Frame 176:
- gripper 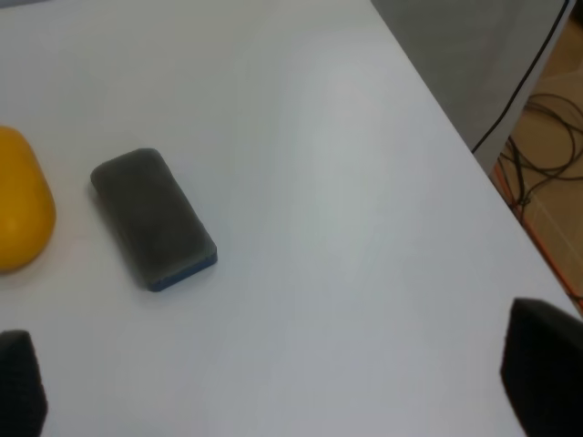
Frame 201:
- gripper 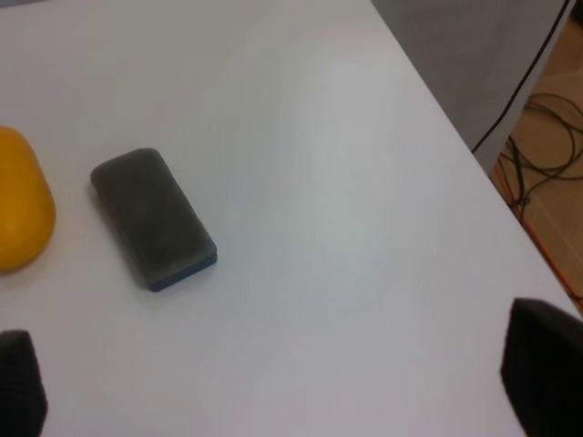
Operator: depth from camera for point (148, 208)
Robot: 13.8 inches
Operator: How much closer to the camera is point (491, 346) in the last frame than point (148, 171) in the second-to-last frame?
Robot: 2.4 inches
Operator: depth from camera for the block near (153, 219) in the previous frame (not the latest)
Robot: 14.6 inches
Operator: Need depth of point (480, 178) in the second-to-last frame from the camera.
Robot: 16.6 inches
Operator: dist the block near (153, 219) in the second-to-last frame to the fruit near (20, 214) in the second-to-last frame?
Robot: 3.2 inches
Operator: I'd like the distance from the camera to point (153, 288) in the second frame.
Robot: 12.9 inches
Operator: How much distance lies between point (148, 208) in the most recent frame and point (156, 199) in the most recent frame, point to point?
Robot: 0.3 inches
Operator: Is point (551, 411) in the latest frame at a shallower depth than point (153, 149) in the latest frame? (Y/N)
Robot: Y
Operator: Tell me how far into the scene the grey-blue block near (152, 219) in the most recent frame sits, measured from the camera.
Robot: 13.7 inches
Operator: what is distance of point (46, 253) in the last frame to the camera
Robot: 13.4 inches
